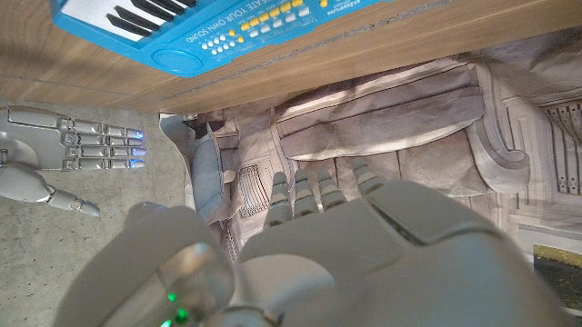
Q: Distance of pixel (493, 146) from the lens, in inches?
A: Looks like 18.9 in.
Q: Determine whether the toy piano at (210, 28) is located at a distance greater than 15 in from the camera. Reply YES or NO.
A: NO.
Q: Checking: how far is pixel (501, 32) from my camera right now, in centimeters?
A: It's roughly 39.2 cm from the lens.
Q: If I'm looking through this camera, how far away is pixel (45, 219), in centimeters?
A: Maybe 58.8 cm.
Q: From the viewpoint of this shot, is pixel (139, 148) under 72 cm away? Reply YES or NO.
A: YES.
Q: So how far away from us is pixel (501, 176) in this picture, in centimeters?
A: 48.3 cm or so.
